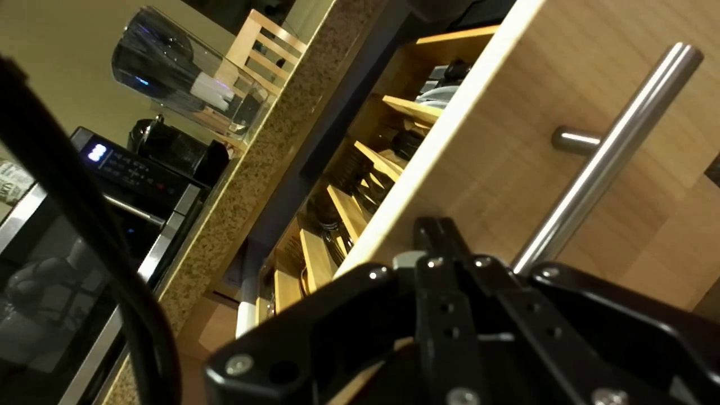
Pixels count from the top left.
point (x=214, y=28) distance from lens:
417.7 cm
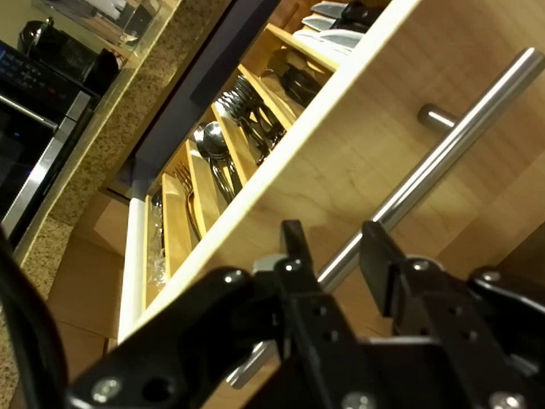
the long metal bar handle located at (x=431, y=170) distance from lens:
18.5 cm
